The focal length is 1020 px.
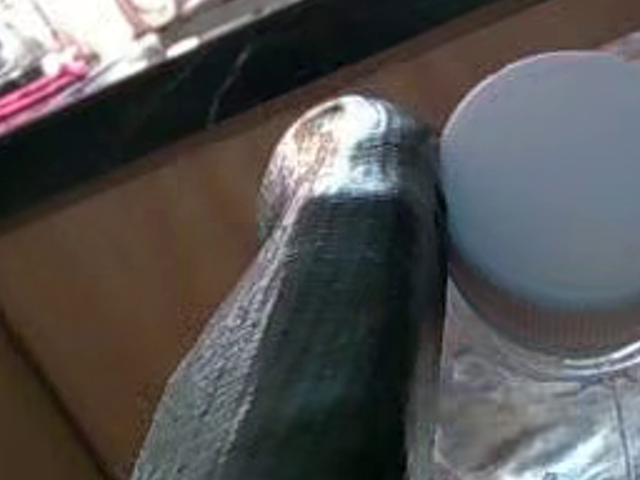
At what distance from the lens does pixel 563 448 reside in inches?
4.72

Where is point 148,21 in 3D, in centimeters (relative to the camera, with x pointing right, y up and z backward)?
(-26.6, 34.7, -164.5)

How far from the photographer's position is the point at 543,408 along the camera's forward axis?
0.387 ft

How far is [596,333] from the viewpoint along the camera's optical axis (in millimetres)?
94

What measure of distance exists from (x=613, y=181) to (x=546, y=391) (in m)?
0.03

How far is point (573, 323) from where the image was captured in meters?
0.09

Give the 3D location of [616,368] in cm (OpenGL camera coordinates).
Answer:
(3.3, -1.5, -11.3)

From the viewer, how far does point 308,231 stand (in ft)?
0.26

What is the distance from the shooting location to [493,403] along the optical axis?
11.8 cm

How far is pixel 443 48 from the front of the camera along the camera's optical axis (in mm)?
1115

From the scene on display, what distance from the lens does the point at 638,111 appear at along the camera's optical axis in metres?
0.10

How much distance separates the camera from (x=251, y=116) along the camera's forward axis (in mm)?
1192

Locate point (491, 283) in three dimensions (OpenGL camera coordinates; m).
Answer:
(0.016, -0.004, -0.094)
